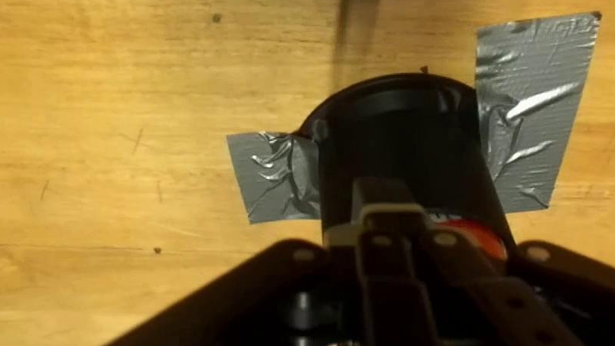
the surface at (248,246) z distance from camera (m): 0.347
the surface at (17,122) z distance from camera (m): 0.269
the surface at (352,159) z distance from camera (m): 0.244
